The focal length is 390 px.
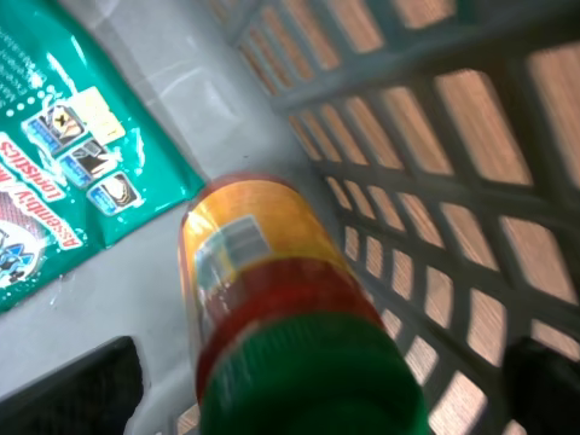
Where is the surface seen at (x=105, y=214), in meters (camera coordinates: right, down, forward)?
(-0.085, -0.001, 0.190)

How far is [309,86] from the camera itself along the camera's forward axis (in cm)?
13.5

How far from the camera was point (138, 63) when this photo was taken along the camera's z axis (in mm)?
181

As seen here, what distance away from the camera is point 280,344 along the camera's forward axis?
0.246 feet

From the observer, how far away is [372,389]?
0.07 meters

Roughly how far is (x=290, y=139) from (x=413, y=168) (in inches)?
3.92

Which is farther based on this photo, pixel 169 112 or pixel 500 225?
pixel 169 112

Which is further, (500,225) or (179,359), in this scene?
(179,359)

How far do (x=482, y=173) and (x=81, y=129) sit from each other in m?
0.16

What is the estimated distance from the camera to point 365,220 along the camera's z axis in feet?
0.58

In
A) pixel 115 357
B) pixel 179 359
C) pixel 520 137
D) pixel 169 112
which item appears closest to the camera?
pixel 520 137

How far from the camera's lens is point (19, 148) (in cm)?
17.1

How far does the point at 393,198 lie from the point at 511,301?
0.166ft

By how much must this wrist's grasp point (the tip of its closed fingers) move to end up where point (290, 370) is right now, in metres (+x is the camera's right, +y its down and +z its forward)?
(-0.008, -0.007, -0.025)

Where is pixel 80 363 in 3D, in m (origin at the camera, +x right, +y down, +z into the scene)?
(-0.041, 0.029, 0.081)

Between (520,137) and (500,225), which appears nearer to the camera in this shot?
(520,137)

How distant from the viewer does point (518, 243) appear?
8.6cm

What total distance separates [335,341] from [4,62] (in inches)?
6.52

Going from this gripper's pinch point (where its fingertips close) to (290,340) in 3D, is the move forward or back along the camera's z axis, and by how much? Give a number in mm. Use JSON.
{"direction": "back", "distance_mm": 19}

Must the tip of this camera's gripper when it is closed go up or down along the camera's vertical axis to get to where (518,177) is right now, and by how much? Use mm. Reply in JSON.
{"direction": "up", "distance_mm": 42}

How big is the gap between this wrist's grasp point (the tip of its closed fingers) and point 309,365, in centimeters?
2.6

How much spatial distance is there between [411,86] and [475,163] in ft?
0.07

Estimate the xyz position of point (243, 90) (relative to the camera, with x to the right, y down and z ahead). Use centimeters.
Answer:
(-2.2, -6.1, 19.0)

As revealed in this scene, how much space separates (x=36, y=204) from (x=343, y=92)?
145mm

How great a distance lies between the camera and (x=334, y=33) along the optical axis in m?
0.10

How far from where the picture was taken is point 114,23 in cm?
17.5

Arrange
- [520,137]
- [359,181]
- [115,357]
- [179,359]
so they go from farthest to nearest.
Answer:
[179,359] > [359,181] > [115,357] > [520,137]
